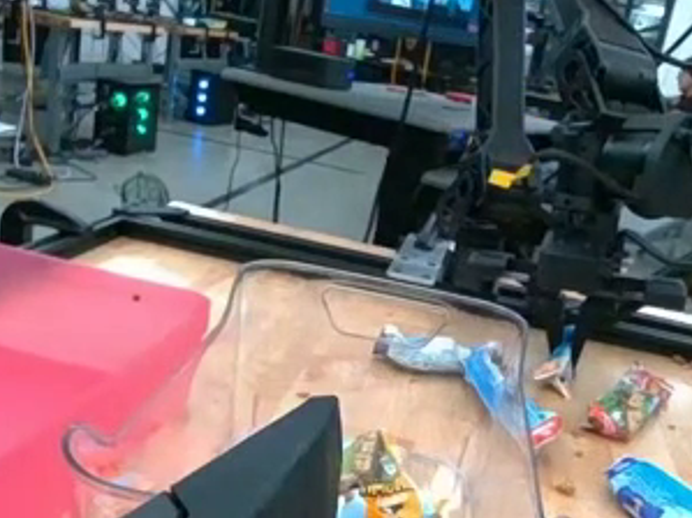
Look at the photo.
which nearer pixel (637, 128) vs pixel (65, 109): Pixel (637, 128)
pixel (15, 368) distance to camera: 50 cm
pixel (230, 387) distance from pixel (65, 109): 437 cm
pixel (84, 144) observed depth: 468 cm
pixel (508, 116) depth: 72 cm
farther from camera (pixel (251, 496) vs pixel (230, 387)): Pixel (230, 387)
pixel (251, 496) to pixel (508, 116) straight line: 69 cm
